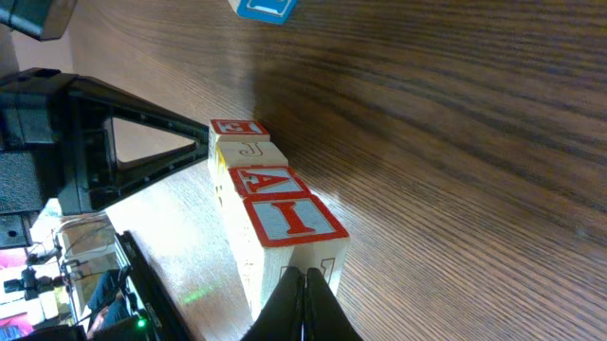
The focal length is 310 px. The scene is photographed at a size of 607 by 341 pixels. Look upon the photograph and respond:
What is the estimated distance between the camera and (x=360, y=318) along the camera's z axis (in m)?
0.157

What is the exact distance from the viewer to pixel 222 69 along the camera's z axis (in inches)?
8.63

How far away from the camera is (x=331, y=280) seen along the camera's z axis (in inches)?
4.08

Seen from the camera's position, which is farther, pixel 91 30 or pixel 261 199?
pixel 91 30

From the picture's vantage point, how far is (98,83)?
0.163m

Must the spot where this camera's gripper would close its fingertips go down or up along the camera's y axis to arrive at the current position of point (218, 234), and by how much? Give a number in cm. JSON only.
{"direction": "down", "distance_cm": 2.1}

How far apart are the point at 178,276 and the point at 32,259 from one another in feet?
5.926

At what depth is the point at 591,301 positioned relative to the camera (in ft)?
0.291

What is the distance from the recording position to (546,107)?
89 millimetres

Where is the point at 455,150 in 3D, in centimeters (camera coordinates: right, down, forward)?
(5.6, -0.7, 11.0)

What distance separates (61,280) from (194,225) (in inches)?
75.74

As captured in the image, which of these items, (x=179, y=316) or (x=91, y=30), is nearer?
(x=179, y=316)

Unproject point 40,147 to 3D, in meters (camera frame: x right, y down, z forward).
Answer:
(-0.108, -0.009, 0.126)

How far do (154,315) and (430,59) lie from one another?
0.429m

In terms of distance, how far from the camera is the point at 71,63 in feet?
2.155

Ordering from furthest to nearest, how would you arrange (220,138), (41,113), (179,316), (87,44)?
1. (87,44)
2. (179,316)
3. (220,138)
4. (41,113)

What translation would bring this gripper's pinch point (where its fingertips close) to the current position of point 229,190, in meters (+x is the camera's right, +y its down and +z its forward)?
(-0.031, -0.026, 0.038)

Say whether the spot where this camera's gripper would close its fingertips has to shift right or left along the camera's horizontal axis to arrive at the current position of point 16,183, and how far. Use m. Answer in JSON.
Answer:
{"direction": "left", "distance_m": 0.114}

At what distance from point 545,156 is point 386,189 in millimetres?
58

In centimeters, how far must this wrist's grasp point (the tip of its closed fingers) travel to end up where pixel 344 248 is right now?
1.8

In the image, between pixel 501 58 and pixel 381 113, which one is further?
pixel 381 113

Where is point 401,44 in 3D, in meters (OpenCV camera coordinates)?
(0.039, -0.049, 0.119)

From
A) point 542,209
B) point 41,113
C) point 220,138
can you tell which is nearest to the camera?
point 542,209

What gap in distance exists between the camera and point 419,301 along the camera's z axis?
13.0 cm

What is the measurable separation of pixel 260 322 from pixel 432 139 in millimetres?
90

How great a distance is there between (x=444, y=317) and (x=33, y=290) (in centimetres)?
210.8

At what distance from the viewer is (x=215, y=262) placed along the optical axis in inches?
10.98
